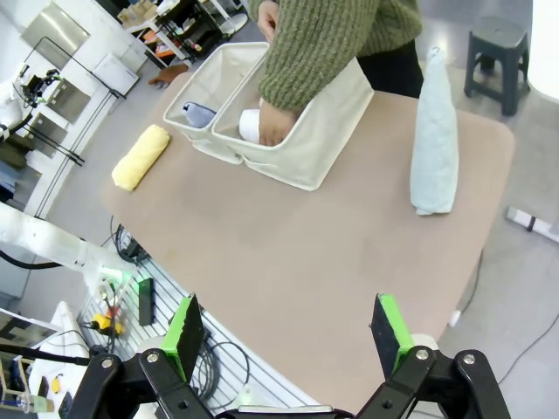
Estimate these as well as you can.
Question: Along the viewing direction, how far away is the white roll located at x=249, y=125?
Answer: 68 centimetres

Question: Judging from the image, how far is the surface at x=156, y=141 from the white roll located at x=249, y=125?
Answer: 39 centimetres

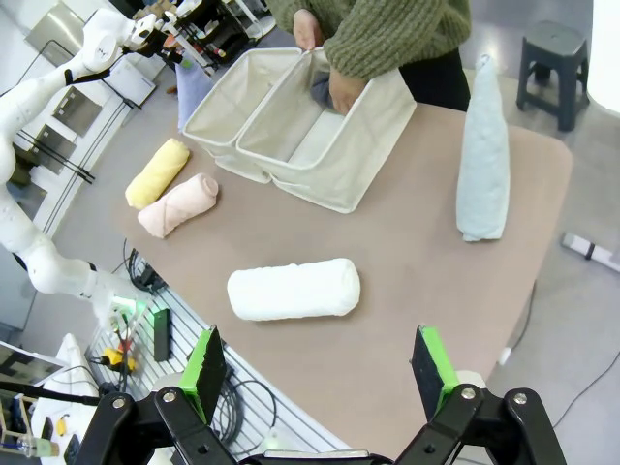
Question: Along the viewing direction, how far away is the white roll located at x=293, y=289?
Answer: 52 centimetres

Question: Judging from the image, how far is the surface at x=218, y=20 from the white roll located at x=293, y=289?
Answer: 323 centimetres

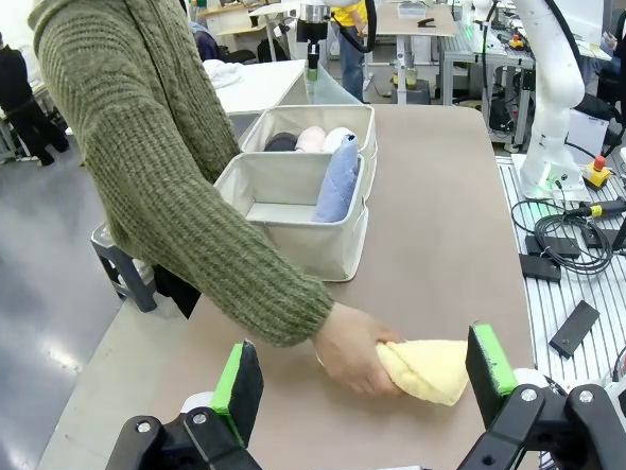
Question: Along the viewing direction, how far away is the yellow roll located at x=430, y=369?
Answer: 46 centimetres

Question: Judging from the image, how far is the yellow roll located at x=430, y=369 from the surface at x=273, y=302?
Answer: 22 centimetres

